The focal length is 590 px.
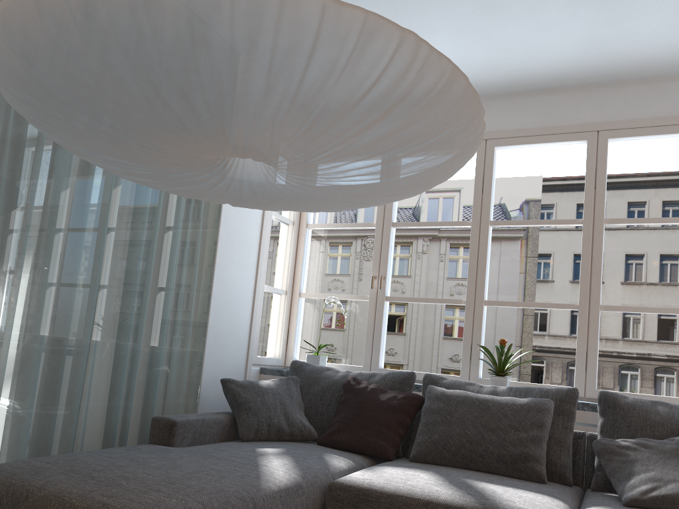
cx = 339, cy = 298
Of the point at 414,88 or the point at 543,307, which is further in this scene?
the point at 543,307

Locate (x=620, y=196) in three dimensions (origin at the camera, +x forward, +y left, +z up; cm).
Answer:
(5402, -2587, 941)

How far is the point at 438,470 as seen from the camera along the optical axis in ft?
9.01

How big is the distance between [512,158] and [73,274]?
92.6 ft

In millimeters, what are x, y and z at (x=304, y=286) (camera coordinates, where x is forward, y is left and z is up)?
(42102, 2547, 857)

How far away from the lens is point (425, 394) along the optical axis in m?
3.27

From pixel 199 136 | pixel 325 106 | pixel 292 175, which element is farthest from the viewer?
pixel 292 175

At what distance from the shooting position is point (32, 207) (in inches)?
97.3

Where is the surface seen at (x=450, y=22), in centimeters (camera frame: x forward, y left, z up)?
(319, -60, 150)

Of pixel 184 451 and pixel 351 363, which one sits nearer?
pixel 184 451

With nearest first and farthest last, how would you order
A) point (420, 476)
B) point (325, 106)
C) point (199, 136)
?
point (325, 106) → point (199, 136) → point (420, 476)

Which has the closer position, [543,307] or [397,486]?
[397,486]

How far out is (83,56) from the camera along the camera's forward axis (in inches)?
51.3

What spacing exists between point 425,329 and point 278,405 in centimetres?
5943

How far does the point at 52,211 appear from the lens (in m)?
2.56

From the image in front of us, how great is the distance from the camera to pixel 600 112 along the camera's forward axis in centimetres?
366

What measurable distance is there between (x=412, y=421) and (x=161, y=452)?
4.67 ft

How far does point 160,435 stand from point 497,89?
299 cm

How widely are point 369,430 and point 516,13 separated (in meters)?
2.31

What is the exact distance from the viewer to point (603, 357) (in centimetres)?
5339

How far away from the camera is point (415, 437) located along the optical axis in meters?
3.15

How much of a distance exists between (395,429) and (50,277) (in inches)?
71.1

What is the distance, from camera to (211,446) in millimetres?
2839
